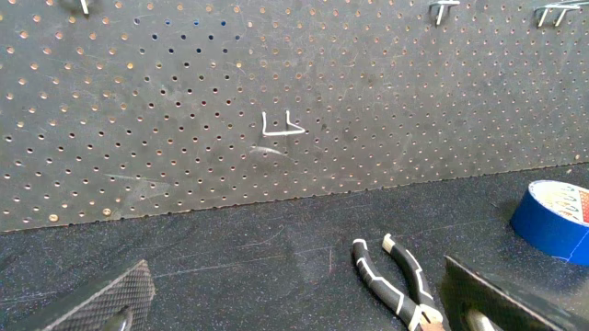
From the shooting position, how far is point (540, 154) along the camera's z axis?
19.03 inches

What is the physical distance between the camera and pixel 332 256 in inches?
12.13

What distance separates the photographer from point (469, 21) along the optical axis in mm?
356

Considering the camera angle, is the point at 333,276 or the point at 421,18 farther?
the point at 421,18

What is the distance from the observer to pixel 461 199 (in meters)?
0.409

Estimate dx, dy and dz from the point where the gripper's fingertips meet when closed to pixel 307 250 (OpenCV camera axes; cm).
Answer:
(2.0, 5.3, 21.8)

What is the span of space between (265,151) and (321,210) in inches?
4.01

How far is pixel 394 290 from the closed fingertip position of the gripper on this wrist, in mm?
198

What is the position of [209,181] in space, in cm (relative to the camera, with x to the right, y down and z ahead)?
(-9.4, 1.8, 35.5)

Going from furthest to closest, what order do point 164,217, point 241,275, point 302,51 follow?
1. point 164,217
2. point 302,51
3. point 241,275

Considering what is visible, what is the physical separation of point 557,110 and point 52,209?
693 millimetres

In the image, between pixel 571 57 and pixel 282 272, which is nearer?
pixel 282 272

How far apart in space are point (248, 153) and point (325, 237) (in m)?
0.131

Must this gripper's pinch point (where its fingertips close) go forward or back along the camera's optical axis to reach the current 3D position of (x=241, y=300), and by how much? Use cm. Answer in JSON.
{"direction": "forward", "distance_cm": 16.4}

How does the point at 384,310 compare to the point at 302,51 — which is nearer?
the point at 384,310

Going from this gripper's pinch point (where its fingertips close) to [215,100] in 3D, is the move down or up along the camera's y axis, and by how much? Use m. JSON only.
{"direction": "up", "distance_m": 0.106}

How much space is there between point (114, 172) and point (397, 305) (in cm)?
30.9

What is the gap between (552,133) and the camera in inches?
18.52

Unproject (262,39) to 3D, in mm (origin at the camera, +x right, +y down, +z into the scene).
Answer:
(-26, -130, 305)

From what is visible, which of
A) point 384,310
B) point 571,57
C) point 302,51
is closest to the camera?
point 384,310

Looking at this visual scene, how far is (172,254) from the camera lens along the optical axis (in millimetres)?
304

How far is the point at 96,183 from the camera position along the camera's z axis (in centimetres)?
32.1

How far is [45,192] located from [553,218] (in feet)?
1.764

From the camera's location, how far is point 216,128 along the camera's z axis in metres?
0.330

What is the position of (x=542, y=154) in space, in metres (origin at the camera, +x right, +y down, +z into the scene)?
(0.417, -0.019, 0.485)

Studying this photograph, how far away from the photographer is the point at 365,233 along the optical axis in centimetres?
34.1

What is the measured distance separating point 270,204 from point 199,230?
9.3 cm
